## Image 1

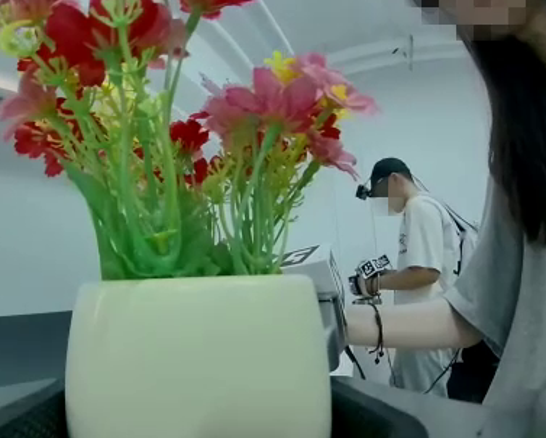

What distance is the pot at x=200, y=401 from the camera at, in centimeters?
4.4 centimeters.
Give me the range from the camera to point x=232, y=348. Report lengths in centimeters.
5.3 centimeters.
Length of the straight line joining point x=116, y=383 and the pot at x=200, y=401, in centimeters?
2.6 centimeters.
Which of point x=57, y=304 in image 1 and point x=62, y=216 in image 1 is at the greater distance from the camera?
Point x=62, y=216 in image 1.
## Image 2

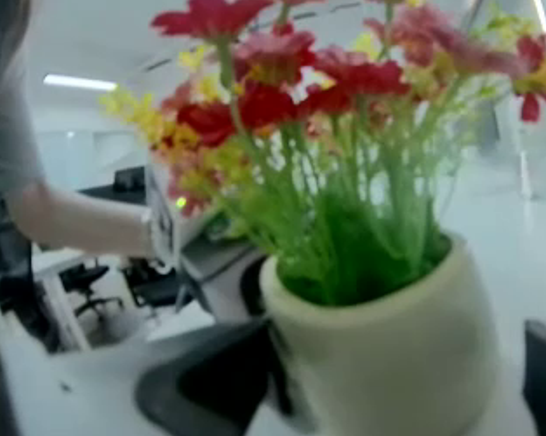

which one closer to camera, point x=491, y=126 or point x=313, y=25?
Point x=491, y=126.
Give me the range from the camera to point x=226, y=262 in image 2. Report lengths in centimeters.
16.6 centimeters.
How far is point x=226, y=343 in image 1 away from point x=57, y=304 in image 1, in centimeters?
80.9 centimeters.
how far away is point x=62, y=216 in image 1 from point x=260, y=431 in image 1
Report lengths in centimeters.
87.6 centimeters.
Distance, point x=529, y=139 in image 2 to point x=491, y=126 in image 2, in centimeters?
43.9 centimeters.
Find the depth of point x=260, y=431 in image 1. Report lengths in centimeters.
4.6 centimeters.
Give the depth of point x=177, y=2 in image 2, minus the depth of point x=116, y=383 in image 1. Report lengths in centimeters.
290.8 centimeters.
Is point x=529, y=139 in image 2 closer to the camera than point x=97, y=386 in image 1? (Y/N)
N.
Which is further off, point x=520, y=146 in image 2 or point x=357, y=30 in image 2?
Point x=357, y=30 in image 2.
